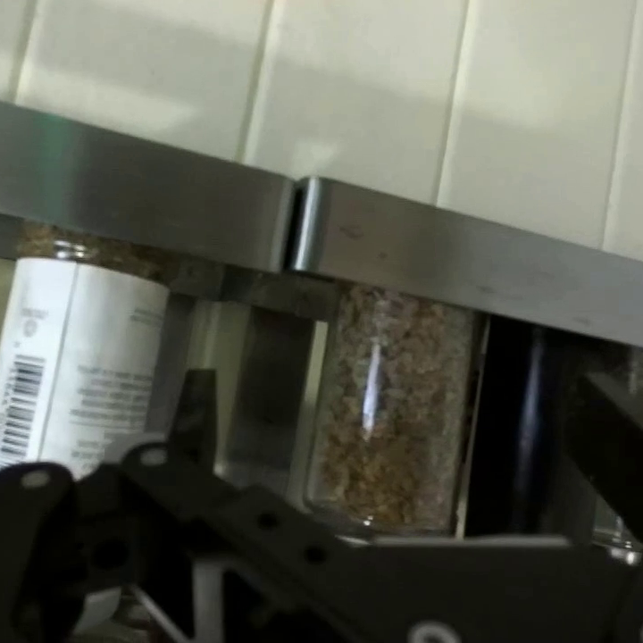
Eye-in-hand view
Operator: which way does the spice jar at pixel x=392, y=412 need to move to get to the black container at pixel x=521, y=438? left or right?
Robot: right
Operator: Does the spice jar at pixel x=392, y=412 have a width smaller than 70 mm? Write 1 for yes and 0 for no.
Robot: 1
